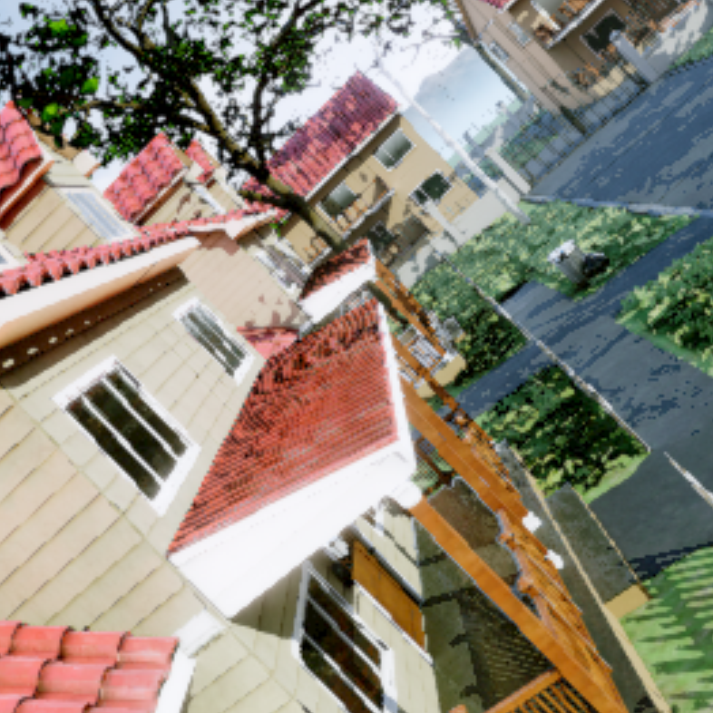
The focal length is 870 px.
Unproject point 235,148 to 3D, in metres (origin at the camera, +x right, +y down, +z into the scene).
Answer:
(-5.19, -8.59, 35.80)

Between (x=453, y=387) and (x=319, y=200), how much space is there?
30122mm

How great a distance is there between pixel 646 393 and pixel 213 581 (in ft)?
29.2

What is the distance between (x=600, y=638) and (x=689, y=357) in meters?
6.31

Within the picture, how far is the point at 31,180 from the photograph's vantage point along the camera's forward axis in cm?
1137

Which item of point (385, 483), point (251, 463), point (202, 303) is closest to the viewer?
point (385, 483)

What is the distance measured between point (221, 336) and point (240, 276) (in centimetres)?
802

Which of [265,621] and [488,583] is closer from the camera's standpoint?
[488,583]

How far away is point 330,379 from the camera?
10.1 m

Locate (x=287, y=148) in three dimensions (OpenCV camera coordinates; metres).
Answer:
(-4.56, -12.60, 53.24)

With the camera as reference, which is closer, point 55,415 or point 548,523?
point 55,415

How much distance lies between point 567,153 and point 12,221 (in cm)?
3262

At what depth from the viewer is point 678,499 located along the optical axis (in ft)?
35.9

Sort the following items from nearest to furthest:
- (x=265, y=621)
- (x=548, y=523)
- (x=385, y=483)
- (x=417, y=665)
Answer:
(x=385, y=483), (x=265, y=621), (x=417, y=665), (x=548, y=523)

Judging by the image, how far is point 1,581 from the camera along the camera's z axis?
22.4 ft

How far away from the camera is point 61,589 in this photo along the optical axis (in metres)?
6.84

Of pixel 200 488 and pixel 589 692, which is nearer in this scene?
pixel 589 692

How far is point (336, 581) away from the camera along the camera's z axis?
978cm

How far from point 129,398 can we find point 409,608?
16.4 ft

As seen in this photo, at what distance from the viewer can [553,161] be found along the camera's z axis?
136 feet

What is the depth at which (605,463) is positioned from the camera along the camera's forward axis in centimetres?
1275

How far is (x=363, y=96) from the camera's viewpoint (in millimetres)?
50836

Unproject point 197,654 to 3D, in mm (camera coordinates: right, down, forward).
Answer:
(-1322, 2431, 6955)
